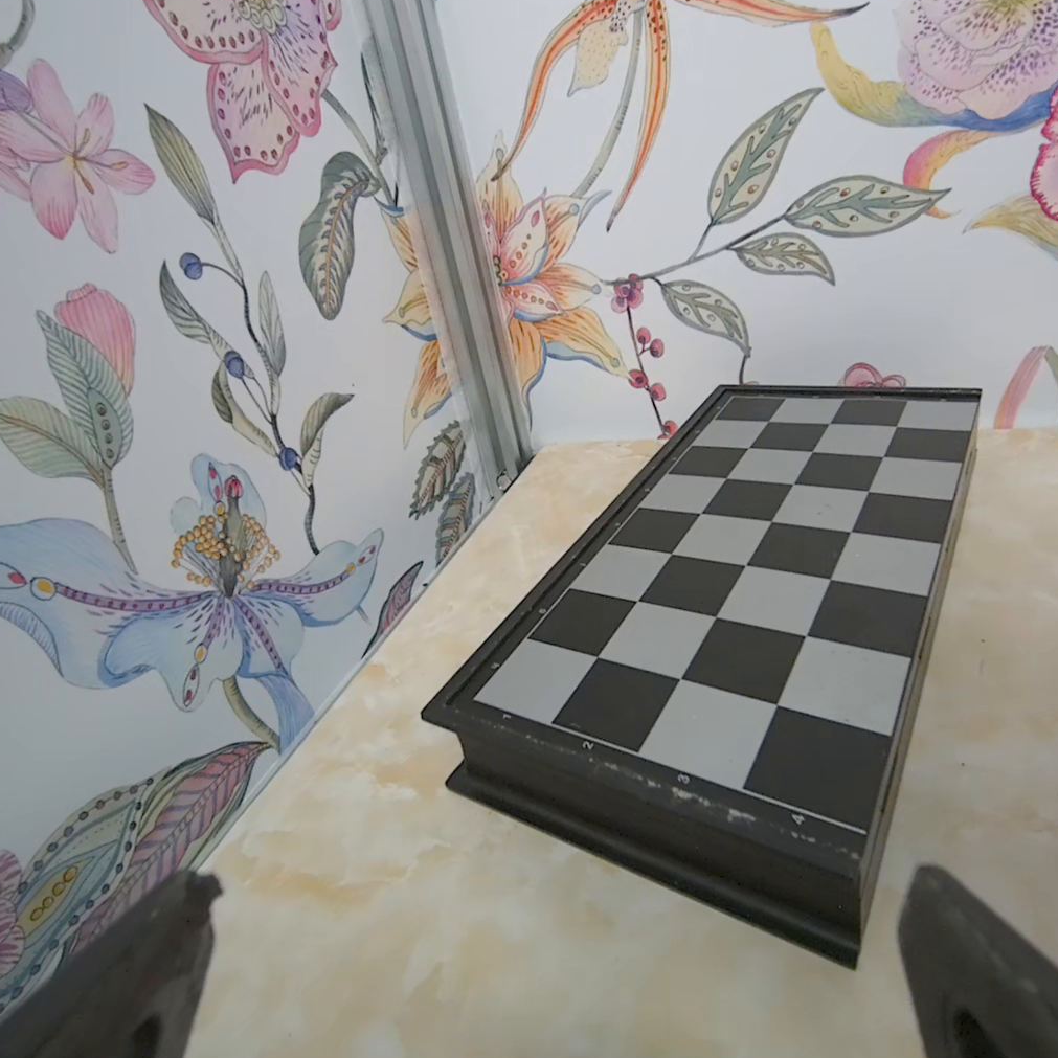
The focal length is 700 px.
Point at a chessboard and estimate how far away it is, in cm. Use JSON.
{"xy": [677, 714], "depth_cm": 24.4}
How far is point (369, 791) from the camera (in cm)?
29.1
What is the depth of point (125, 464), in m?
0.314
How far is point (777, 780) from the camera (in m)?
0.213
